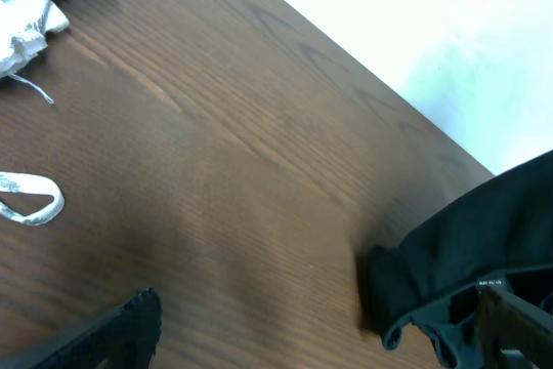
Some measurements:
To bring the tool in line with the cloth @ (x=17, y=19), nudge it left.
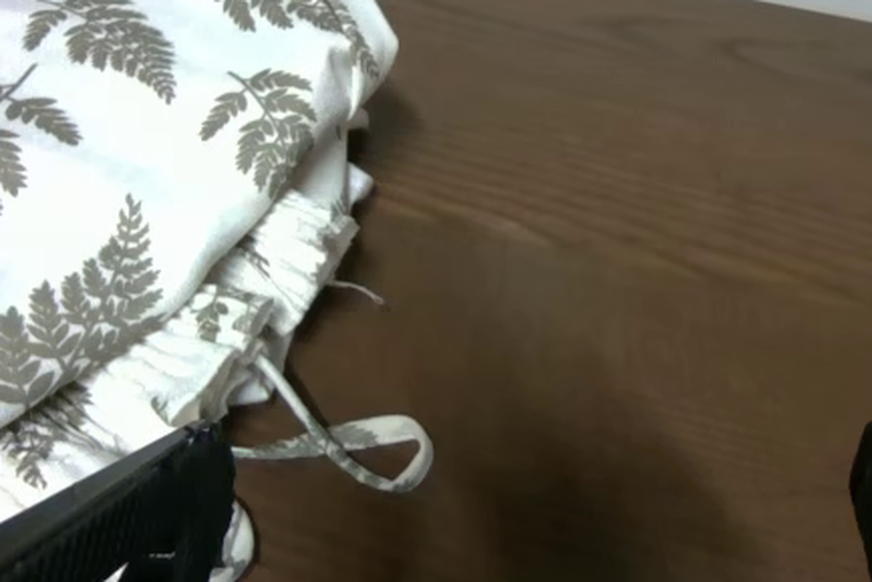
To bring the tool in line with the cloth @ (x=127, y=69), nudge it left.
